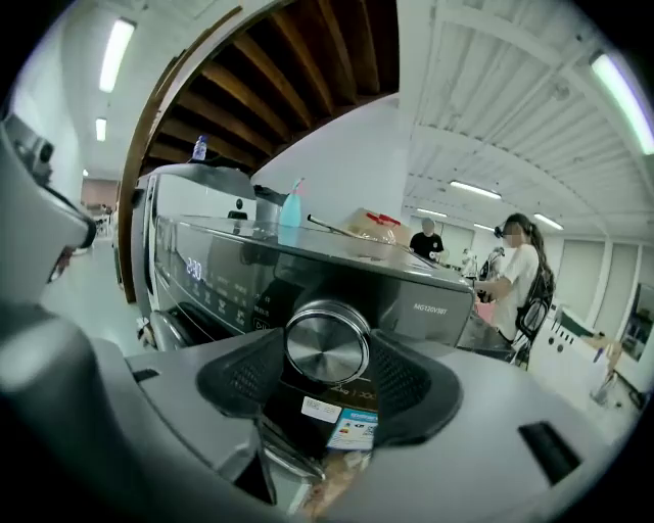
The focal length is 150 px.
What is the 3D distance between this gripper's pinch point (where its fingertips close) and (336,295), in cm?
3.0

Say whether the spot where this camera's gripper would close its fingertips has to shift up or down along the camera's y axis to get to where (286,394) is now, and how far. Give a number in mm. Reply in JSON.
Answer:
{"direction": "down", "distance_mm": 85}

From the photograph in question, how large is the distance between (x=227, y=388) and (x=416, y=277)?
0.442 ft

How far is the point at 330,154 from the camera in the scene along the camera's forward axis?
1.49 metres

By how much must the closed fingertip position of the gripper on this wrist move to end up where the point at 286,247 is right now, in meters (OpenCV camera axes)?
(-0.026, -0.061, 0.019)

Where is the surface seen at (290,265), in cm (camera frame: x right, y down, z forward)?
(-2.8, 0.6, 11.8)

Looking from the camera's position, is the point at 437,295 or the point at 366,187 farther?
the point at 366,187

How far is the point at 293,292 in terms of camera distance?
11.6 cm

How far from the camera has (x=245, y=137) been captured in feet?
3.92

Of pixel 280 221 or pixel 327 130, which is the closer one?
pixel 280 221

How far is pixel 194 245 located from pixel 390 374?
0.23 meters

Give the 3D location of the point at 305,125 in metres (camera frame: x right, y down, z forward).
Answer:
(-0.234, -1.411, 1.344)

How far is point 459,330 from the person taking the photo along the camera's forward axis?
0.291 ft

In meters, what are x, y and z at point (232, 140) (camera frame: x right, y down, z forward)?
(-0.967, -1.200, 1.213)

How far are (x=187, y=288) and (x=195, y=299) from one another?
25 millimetres

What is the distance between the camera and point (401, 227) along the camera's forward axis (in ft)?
4.51

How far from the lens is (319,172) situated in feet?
5.08

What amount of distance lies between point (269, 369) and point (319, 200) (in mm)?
1697

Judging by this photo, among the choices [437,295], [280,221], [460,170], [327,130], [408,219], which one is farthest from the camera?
[408,219]

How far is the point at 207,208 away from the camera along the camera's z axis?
1.709 feet

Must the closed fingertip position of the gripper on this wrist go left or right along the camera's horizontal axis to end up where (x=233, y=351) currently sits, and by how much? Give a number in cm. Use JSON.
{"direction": "left", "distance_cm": 3.2}

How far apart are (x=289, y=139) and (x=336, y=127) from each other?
0.54 m

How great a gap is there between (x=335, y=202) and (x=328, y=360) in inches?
65.31

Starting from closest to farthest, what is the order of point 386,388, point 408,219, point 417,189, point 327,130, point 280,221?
point 386,388 → point 280,221 → point 327,130 → point 417,189 → point 408,219

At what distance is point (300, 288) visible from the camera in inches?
4.58

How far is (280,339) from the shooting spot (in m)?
0.09

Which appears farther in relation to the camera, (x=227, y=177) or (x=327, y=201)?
(x=327, y=201)
